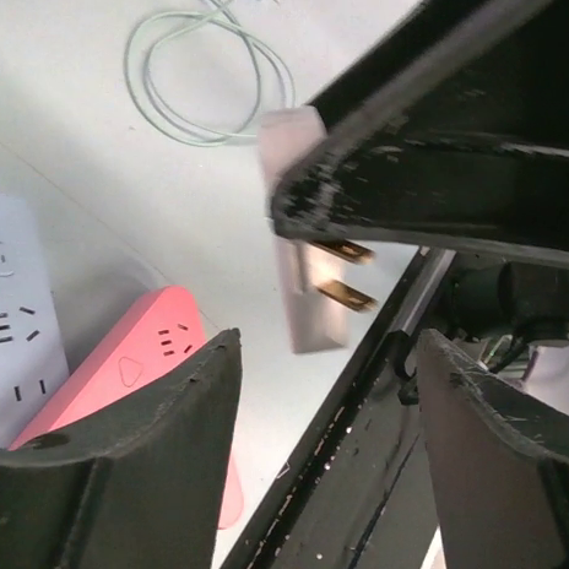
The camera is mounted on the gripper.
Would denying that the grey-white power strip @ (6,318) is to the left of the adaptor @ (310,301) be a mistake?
yes
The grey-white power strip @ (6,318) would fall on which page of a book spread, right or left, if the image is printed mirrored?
right
